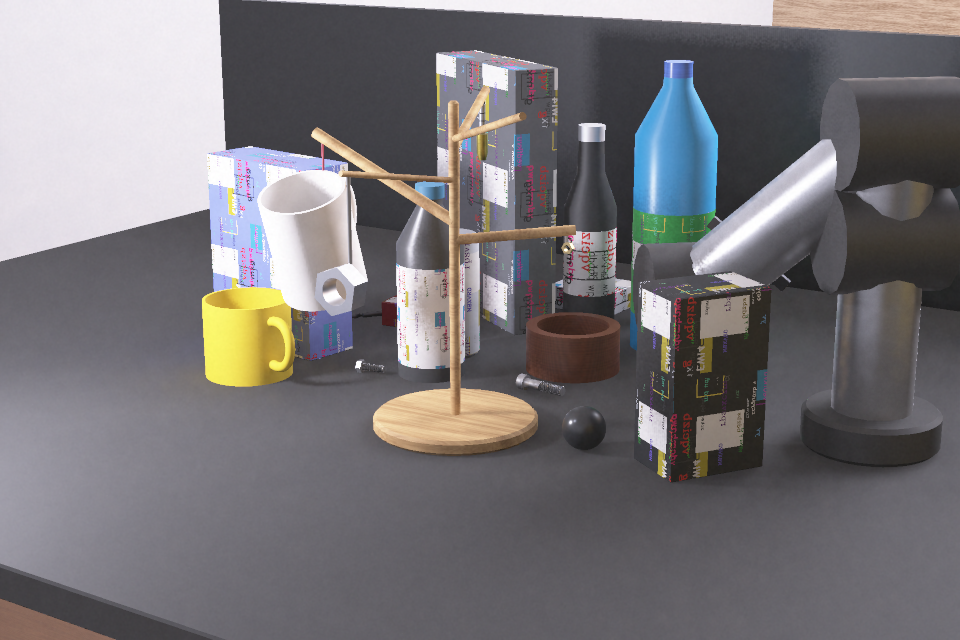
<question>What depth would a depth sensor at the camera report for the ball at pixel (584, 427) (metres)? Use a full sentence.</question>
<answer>The camera's distance to the ball at pixel (584, 427) comes out to 1.38 meters.</answer>
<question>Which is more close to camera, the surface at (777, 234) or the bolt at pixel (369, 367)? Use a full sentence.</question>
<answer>Between the surface at (777, 234) and the bolt at pixel (369, 367), the one closer to the camera is the surface at (777, 234).</answer>
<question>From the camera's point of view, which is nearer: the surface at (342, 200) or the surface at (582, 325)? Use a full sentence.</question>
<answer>Of the surface at (342, 200) and the surface at (582, 325), nearest the camera position is the surface at (342, 200).</answer>
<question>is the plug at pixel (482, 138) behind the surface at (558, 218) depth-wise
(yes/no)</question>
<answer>No</answer>
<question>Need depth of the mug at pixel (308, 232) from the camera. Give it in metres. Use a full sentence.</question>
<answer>The distance from the camera to the mug at pixel (308, 232) is 1.41 meters.</answer>
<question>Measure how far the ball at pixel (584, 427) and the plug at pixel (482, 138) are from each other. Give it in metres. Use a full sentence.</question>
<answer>The 3D distance between the ball at pixel (584, 427) and the plug at pixel (482, 138) comes to 0.32 meters.</answer>
